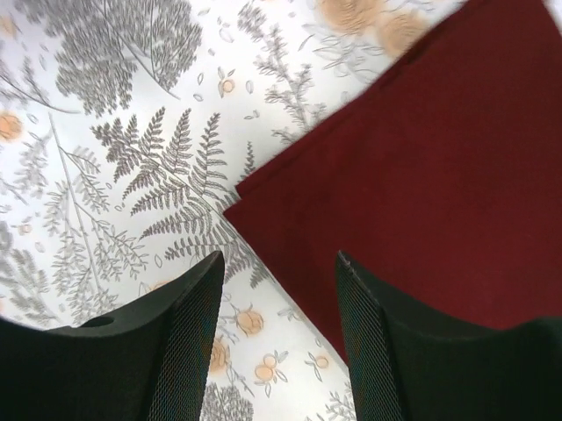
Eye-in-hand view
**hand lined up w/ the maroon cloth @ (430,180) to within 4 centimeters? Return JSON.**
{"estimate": false}

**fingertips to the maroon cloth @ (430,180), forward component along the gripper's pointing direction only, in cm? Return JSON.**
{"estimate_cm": 7.3}

